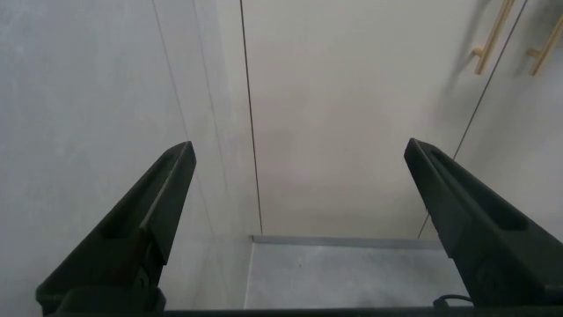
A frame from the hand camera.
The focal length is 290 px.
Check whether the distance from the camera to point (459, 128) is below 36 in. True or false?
True.
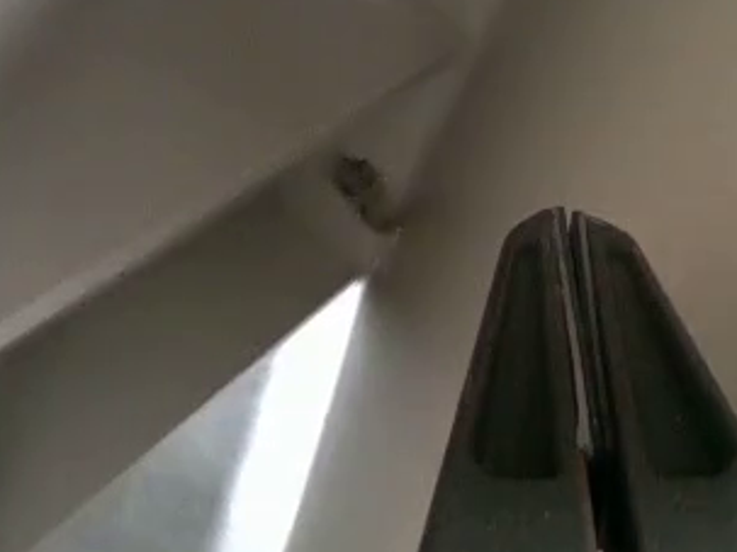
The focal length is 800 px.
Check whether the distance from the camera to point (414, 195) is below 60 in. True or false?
True.
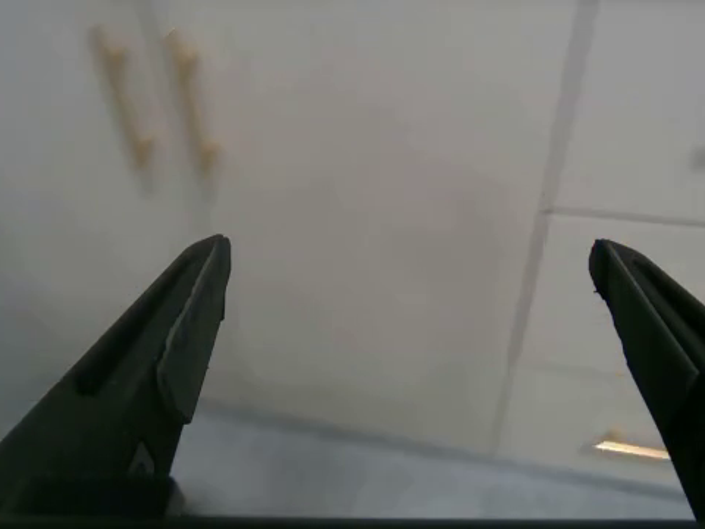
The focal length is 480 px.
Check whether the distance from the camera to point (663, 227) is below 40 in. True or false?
True.
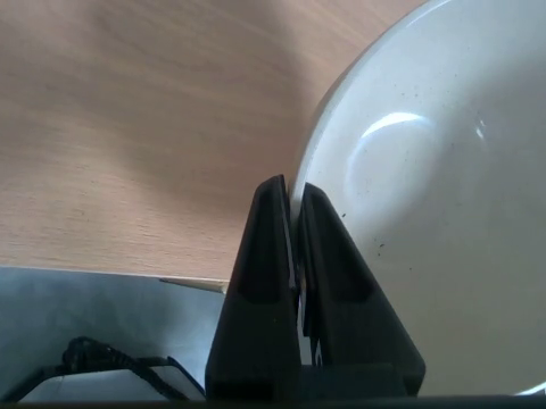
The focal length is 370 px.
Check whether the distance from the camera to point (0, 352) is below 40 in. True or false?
True.
